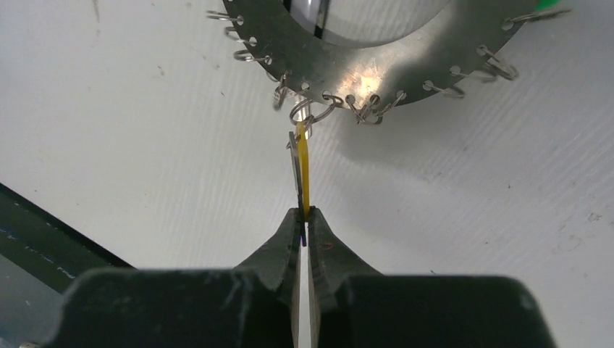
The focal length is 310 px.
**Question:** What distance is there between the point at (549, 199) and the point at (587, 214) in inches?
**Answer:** 0.7 in

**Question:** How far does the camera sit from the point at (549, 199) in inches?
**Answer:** 6.2 in

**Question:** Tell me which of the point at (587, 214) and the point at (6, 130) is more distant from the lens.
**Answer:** the point at (6, 130)

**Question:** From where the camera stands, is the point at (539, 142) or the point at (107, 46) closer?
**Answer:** the point at (539, 142)

